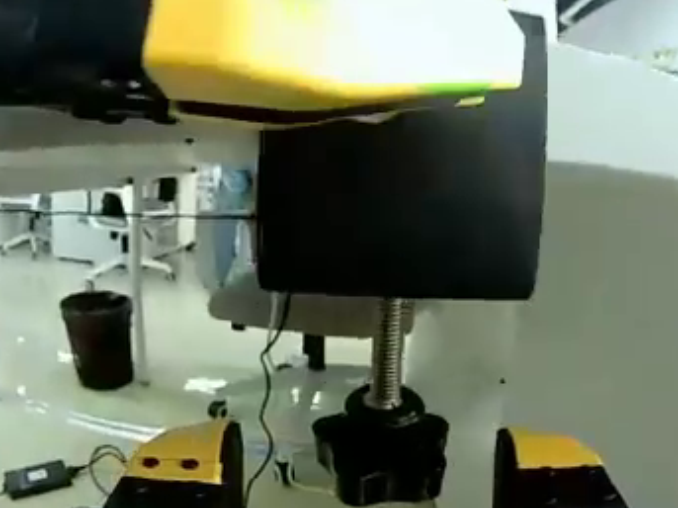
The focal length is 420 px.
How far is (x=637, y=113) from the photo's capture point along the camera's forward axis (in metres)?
0.065

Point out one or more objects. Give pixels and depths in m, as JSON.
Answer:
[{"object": "black clamp fixture", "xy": [398, 206], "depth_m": 0.067}, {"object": "bin", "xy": [93, 337], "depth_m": 1.187}, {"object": "black knob", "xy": [380, 459], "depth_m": 0.093}]

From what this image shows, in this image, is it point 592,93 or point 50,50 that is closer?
point 50,50

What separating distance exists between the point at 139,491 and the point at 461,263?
0.260 ft

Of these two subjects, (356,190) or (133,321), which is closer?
(356,190)

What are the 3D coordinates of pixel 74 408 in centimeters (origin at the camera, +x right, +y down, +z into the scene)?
(-84.4, 49.6, 106.8)

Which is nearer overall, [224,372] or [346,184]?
[346,184]

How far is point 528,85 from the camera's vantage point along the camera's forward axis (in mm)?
63

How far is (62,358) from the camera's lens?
135.9 cm

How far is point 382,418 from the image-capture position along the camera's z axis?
100 mm

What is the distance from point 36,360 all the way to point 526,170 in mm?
1788

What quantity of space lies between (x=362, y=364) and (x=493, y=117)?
153.7cm

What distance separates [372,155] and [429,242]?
0.68 inches

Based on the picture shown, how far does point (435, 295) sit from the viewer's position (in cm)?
7.0

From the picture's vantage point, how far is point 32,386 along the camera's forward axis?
1.118 metres

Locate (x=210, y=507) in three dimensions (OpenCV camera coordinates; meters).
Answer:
(-0.026, 0.050, 0.069)

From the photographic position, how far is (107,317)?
1212 millimetres

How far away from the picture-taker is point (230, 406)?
123.2cm
